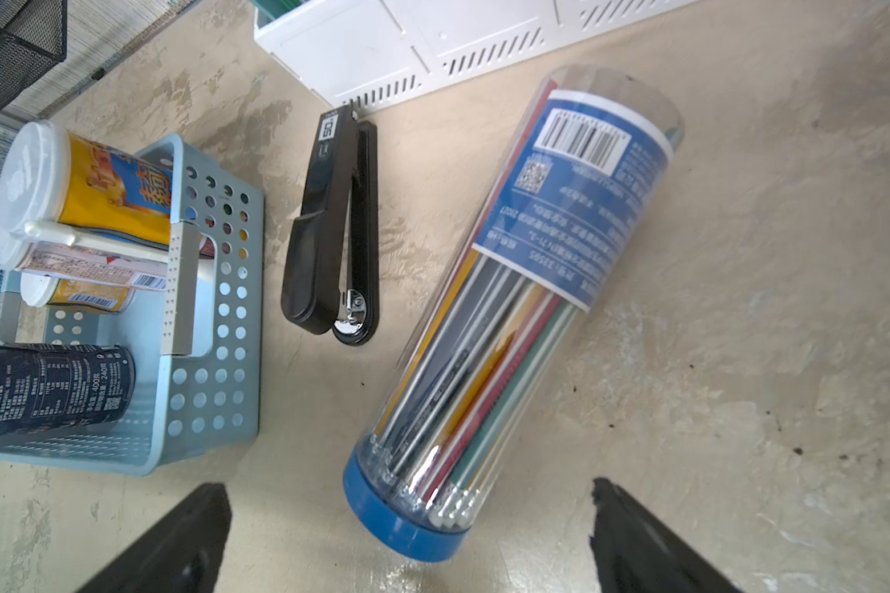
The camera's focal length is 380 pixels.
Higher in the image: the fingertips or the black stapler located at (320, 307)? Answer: the black stapler located at (320, 307)
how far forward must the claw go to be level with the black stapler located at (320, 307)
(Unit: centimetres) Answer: 13.0
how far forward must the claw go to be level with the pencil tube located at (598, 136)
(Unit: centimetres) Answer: 9.8
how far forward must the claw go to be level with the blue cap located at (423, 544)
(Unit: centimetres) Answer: 4.0
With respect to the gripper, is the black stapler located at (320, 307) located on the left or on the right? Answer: left
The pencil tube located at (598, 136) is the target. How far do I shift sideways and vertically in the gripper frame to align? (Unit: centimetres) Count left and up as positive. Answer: [-7.3, 7.1]
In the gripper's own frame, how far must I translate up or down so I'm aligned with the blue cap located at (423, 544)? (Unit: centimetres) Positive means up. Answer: -7.8
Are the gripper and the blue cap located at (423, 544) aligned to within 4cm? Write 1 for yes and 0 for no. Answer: 0
